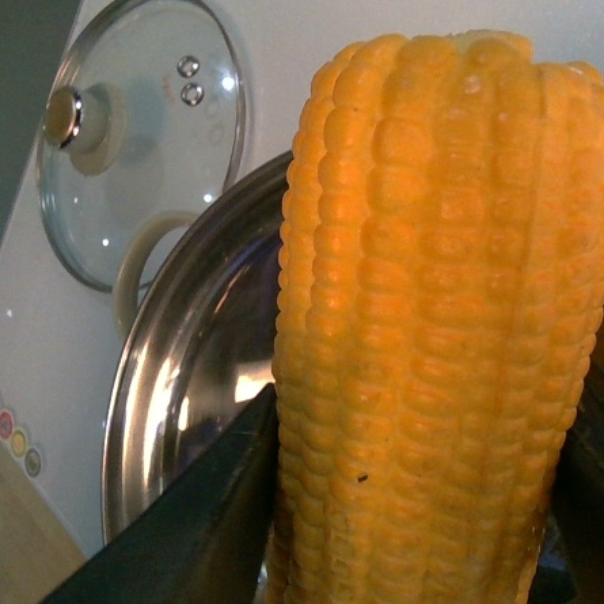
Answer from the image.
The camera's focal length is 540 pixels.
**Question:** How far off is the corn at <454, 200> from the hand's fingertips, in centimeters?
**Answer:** Roughly 4.5 centimeters.

